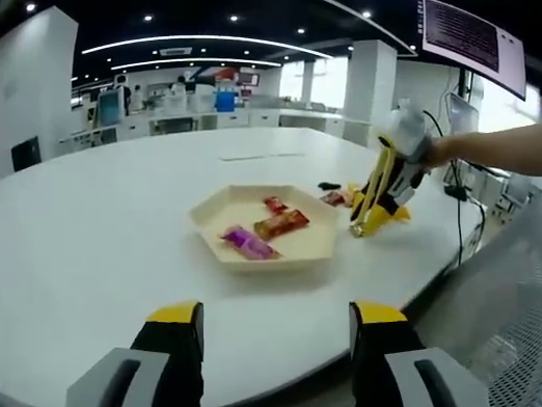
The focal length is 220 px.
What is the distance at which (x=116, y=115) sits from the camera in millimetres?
1756

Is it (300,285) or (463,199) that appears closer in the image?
(300,285)

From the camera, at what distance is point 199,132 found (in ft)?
3.575

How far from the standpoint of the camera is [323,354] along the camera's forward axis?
157 millimetres

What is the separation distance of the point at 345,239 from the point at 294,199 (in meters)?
0.116

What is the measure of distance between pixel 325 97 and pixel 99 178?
5.715m

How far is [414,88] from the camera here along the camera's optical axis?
3.688 metres

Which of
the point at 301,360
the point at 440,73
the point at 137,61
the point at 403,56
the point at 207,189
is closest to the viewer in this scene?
the point at 301,360

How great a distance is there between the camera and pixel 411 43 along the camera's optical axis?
2.897 meters

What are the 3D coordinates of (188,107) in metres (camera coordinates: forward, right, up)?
(2.258, -0.964, 1.120)

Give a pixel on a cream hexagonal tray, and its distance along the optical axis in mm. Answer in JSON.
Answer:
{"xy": [214, 228], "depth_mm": 312}

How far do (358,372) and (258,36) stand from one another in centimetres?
590.3

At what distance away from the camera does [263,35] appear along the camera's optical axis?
421.0 centimetres

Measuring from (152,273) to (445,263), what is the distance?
43.3 centimetres

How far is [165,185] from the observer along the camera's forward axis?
1.493ft

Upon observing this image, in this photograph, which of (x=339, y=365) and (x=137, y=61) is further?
(x=137, y=61)

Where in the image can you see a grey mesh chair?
(527,299)

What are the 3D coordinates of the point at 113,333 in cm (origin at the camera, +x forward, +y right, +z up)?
(14.4, -15.5, -12.5)

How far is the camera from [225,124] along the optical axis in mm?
2424
